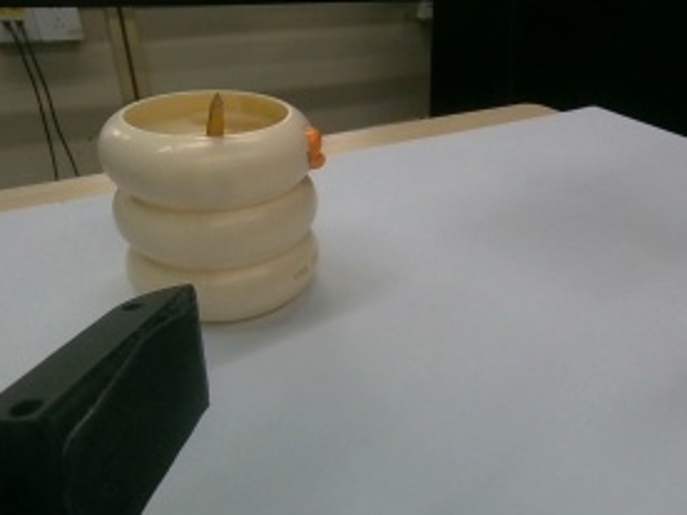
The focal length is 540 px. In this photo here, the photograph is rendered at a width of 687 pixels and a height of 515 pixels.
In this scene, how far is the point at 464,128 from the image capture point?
647 mm

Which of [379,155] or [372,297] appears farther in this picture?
[379,155]

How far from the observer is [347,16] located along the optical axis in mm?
1713

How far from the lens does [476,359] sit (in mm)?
267

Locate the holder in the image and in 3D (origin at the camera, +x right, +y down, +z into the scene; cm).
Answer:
(210,220), at (-6.1, -1.7, 25.8)

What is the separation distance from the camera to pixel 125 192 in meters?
0.263

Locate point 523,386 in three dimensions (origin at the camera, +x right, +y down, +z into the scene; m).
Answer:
(0.087, 0.062, 0.250)

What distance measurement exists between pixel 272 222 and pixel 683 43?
113.6 centimetres

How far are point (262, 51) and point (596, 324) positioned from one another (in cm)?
151.5

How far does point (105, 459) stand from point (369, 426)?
6.92 inches

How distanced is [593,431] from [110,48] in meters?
1.463

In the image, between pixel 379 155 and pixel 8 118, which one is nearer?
pixel 379 155

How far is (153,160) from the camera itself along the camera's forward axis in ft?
0.804

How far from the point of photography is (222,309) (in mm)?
281

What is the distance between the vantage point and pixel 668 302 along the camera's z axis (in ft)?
1.006

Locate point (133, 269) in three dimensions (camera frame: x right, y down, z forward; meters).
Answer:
(-0.107, 0.007, 0.291)

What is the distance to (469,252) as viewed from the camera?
0.356 metres

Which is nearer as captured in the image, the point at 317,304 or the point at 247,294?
the point at 247,294
